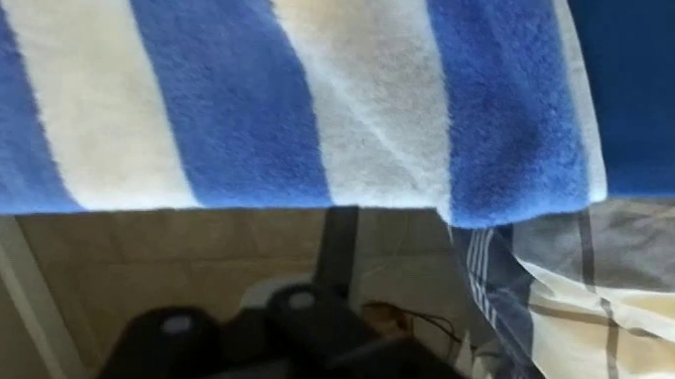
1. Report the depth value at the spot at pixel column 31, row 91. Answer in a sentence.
From the lens, the spot at pixel column 31, row 91 is about 36.3 cm away.
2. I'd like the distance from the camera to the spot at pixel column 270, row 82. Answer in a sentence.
The distance from the camera to the spot at pixel column 270, row 82 is 33.7 cm.
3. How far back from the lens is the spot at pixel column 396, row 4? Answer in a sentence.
Looking through the camera, the spot at pixel column 396, row 4 is about 30.7 cm away.
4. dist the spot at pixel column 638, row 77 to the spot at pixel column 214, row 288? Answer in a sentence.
The spot at pixel column 214, row 288 lies at a distance from the spot at pixel column 638, row 77 of about 152.5 cm.
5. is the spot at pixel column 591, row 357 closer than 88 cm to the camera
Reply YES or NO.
YES
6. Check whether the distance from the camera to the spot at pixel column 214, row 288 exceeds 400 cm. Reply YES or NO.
NO
